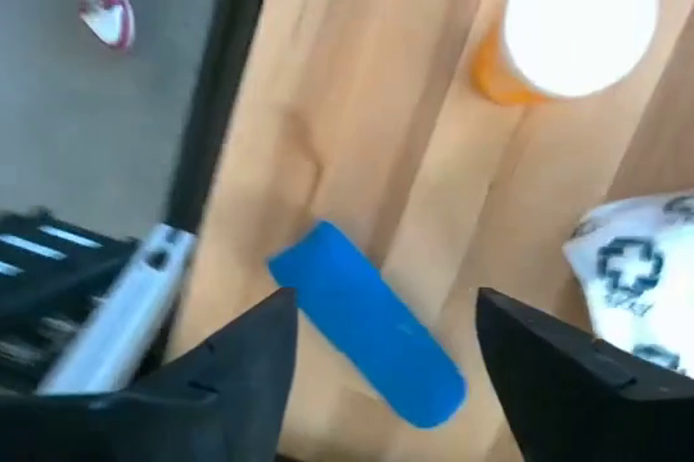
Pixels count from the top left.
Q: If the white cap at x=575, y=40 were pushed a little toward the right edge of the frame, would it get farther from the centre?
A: yes
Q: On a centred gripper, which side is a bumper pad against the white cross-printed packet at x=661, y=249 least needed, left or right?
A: left
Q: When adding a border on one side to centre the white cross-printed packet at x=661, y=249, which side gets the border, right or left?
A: right
